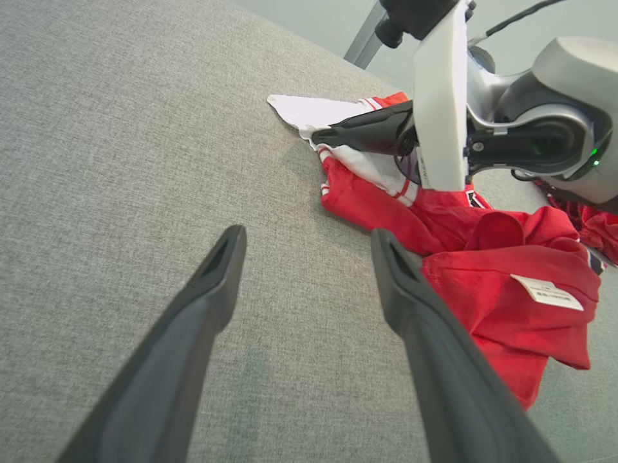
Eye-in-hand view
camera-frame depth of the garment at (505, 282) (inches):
7
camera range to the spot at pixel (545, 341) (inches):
7
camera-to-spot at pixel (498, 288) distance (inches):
7
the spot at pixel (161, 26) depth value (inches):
10
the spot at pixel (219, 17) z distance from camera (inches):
12
